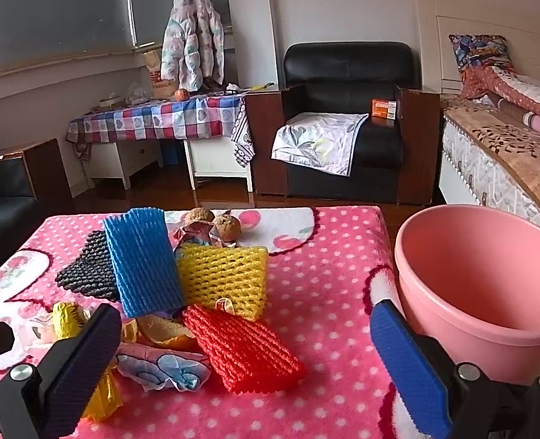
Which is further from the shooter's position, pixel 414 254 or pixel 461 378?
pixel 414 254

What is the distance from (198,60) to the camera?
68.75 inches

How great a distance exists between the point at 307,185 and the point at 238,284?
137.9 centimetres

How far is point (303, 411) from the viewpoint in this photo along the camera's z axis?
0.634ft

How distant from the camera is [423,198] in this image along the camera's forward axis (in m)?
1.45

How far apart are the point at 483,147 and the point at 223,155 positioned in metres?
1.31

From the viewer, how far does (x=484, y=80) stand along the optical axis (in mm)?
1240

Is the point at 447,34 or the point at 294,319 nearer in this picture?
the point at 294,319

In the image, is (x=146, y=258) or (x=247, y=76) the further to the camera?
(x=247, y=76)

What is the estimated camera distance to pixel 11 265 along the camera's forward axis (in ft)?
1.16

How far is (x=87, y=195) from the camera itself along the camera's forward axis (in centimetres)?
202.1

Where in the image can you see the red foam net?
(244, 351)

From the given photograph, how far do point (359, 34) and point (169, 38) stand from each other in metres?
1.20

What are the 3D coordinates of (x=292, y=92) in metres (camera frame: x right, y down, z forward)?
(0.124, -0.655, 1.588)

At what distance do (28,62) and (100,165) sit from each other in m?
0.91

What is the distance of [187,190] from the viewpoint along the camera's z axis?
190.4cm

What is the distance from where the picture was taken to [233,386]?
18.5 centimetres

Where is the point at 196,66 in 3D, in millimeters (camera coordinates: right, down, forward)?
(-428, -910, 1736)

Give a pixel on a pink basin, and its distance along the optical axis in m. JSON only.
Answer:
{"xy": [491, 282], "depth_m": 0.359}
